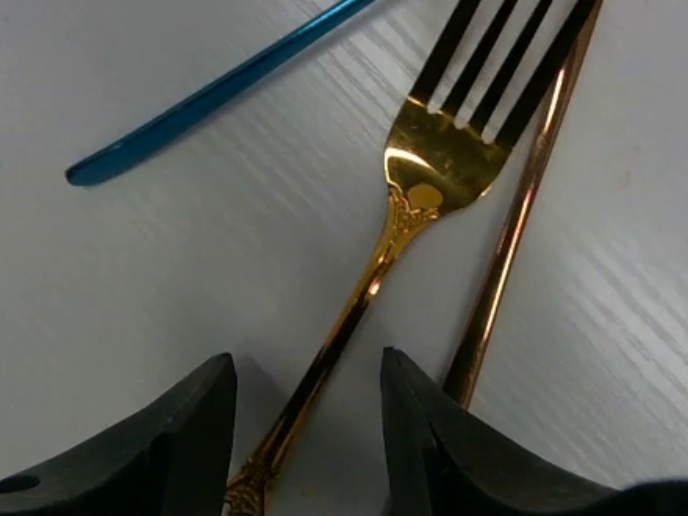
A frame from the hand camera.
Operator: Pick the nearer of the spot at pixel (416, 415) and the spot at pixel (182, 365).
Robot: The spot at pixel (416, 415).
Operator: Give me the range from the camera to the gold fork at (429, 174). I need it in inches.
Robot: 5.6 inches from the camera.
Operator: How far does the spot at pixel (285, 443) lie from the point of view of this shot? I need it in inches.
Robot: Estimated at 6.0 inches.
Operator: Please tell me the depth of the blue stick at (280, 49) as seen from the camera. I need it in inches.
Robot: Close to 5.7 inches.
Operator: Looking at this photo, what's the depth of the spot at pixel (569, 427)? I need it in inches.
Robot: Approximately 5.8 inches.
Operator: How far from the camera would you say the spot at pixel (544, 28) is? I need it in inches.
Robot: It's roughly 5.5 inches from the lens.
